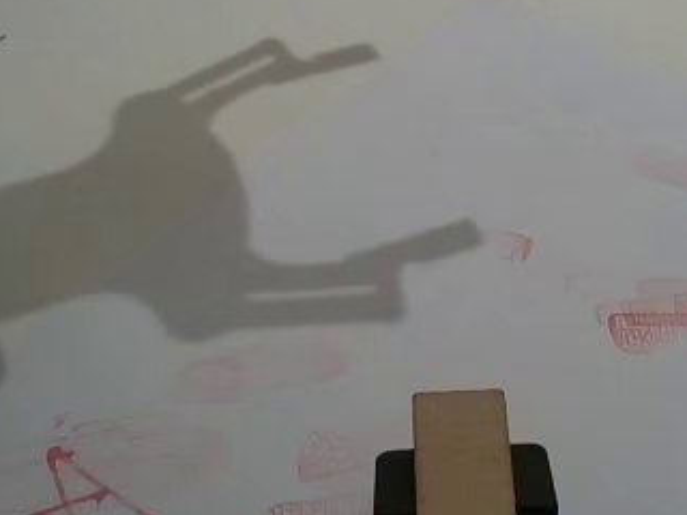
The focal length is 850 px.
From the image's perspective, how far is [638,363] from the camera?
0.681 ft

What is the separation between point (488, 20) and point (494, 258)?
10.3 centimetres

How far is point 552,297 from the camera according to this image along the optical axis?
222 mm

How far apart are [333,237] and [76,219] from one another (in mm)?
77

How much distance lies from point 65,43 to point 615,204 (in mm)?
195

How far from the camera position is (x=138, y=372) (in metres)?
0.225

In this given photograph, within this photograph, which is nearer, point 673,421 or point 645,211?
point 673,421

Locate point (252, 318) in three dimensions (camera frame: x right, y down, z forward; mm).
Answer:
(-24, 16, 230)

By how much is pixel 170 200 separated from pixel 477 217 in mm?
91

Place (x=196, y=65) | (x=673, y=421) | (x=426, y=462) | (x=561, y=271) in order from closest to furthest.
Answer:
(x=426, y=462)
(x=673, y=421)
(x=561, y=271)
(x=196, y=65)

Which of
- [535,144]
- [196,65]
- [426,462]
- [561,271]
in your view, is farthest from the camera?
[196,65]

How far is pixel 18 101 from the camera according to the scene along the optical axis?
289 millimetres

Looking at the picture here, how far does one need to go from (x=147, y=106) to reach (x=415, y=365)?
13.0 cm

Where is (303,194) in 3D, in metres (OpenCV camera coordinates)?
(-0.011, -0.019, 0.252)

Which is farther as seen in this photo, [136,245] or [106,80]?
[106,80]

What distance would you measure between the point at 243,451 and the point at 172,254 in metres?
0.066

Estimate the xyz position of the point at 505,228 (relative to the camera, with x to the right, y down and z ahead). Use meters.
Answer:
(0.046, -0.008, 0.236)

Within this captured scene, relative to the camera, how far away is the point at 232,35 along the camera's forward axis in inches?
11.71

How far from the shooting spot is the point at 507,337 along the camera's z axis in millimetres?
216

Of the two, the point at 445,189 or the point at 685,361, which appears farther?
the point at 445,189

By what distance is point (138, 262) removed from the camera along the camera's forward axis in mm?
246

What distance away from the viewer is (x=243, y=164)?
26.2cm

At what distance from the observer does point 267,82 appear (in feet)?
0.925
